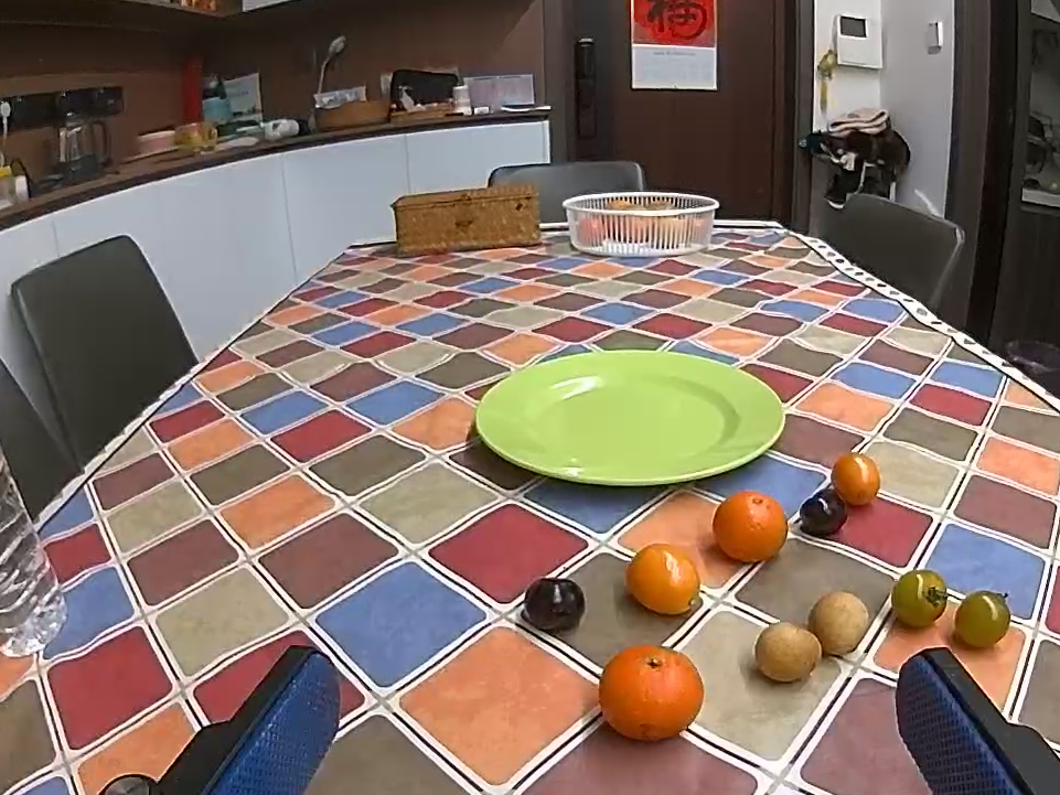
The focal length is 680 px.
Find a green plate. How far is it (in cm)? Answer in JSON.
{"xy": [610, 419], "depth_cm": 50.8}
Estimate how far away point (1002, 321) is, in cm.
203.5
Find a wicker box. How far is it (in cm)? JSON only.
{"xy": [469, 215], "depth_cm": 110.8}
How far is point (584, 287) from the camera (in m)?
0.882
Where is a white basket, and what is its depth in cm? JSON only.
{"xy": [610, 225], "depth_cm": 103.6}
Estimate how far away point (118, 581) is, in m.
0.337
